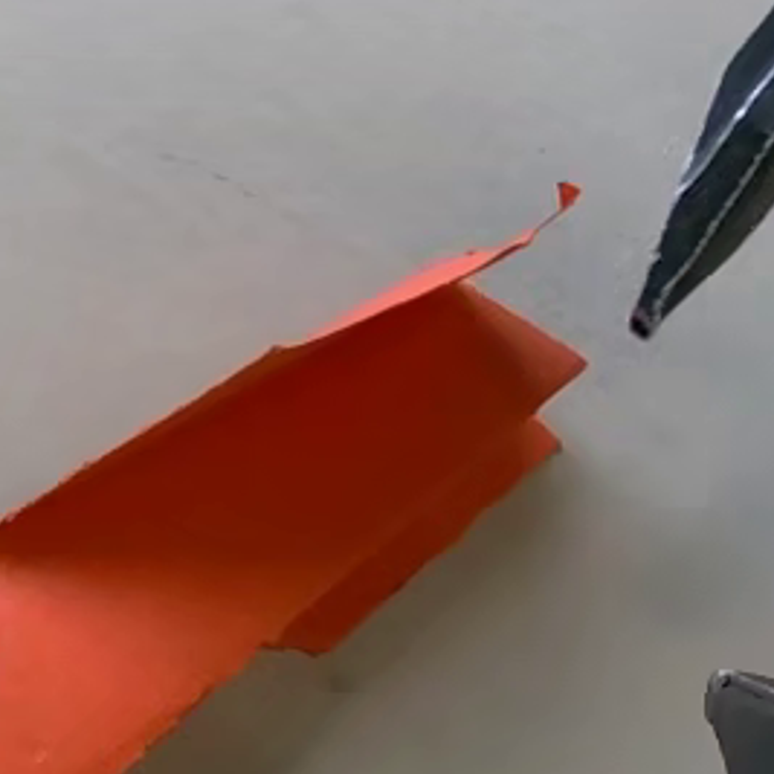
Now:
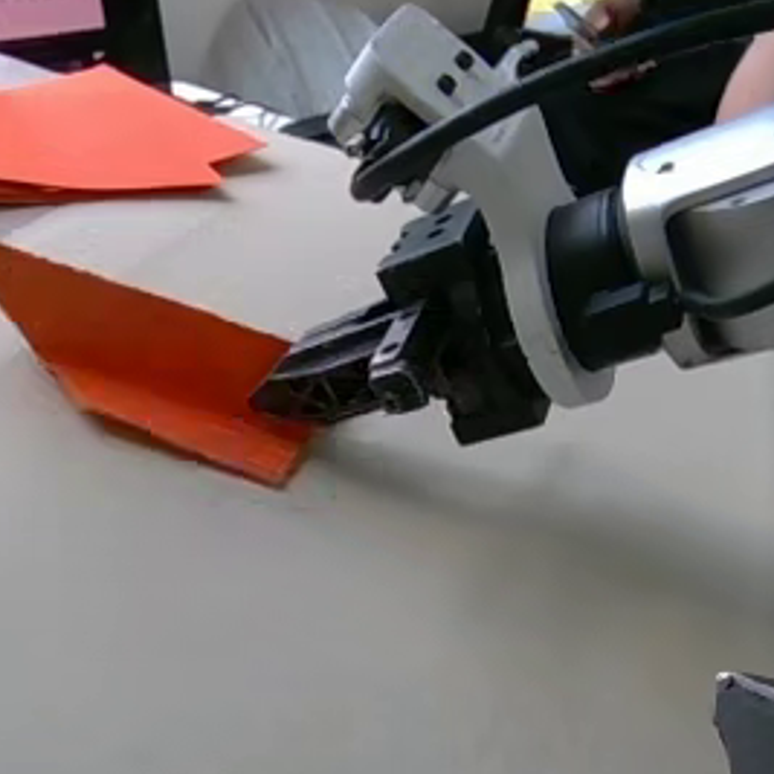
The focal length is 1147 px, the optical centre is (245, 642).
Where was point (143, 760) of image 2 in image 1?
[298, 12]
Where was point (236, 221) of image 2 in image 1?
out of view
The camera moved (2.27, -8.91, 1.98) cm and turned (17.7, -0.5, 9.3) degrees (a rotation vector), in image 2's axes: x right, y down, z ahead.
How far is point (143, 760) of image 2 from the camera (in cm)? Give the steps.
Match in image 1: (298, 12)
Lens distortion: small
Without the rotation = (298, 12) rotated by (-17.7, 0.5, -9.3) degrees = (237, 415)
Disparity in y = 415 − 760 = -345 px
Pixels from centre = 415 − 642 = -227 px
Depth = (focal length × move down − pixels from centre × move ahead) ÷ disparity = (1147 × (-8.91) − (-227) × 1.98) ÷ (-345) = (-10219.77 − (-449.46)) ÷ (-345) = -9770.31 ÷ (-345) = 28.3 cm
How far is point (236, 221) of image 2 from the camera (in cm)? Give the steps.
Match in image 1: out of view, so can't triangulate
Depth ≈ 56.0 cm
